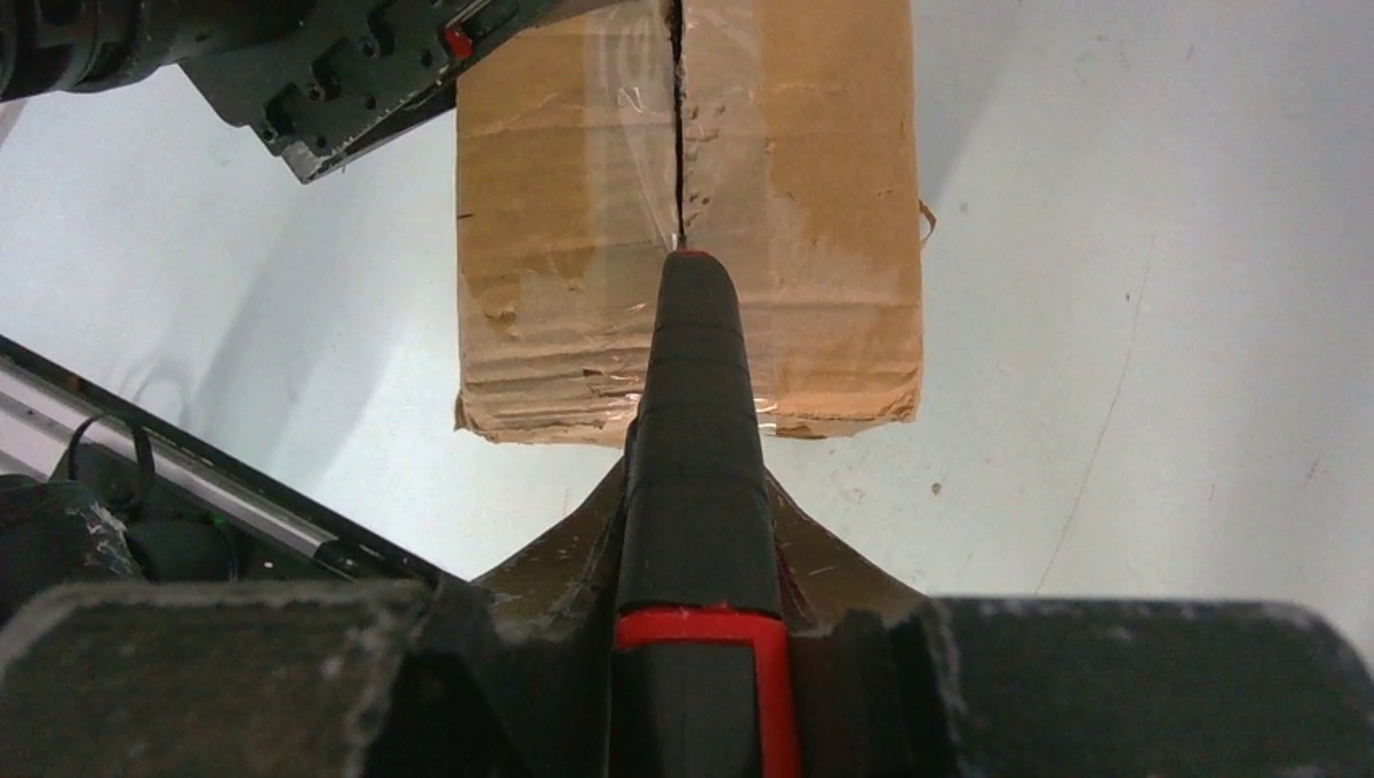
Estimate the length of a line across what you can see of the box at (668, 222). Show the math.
Actual size ≈ 13.1 cm
Edges: (459, 222), (919, 222)
Apparent size = 919 − 459 = 460 px
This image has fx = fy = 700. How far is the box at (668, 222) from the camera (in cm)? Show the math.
Depth = focal length × actual size ÷ apparent size = 700 × 13.1 ÷ 460 = 19.9 cm
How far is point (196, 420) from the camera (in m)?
0.412
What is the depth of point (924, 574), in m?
0.389
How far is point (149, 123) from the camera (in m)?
0.430
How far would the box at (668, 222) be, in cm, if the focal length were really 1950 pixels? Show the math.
Depth = focal length × actual size ÷ apparent size = 1950 × 13.1 ÷ 460 = 55.5 cm
